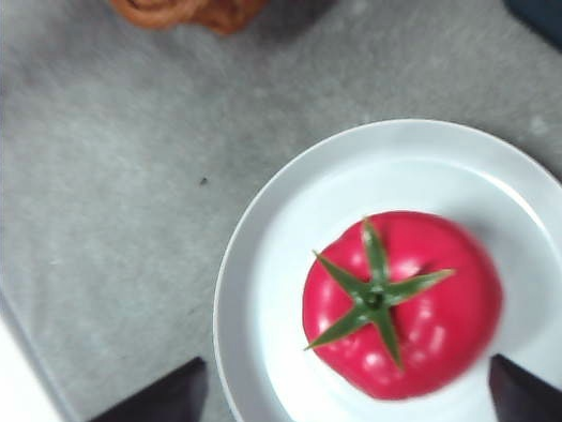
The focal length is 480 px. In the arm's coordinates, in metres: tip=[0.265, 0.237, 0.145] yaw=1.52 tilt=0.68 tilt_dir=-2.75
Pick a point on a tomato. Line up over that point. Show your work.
Tomato: pixel (400, 303)
Where the gripper would land: (403, 372)
Offset right in the picture ≈ 0.001 m
Offset up in the picture ≈ 0.025 m
Picture right, in the arm's axes = (cos(yaw), sin(yaw)) = (cos(1.52), sin(1.52)) = (0.051, 0.999)
Picture up, in the arm's axes = (-sin(yaw), cos(yaw)) = (-0.999, 0.051)
Move = offset right × picture right + offset up × picture up = 0.001 × (0.051, 0.999) + 0.025 × (-0.999, 0.051) = (-0.025, 0.002) m
New position = tip + move = (0.265, 0.237) + (-0.025, 0.002) = (0.240, 0.239) m
Distance to move = √((-0.025)² + 0.002²) = 0.025 m
Lined up to begin with (within 0.02 m)? 0.025 ≥ 0.02, so no
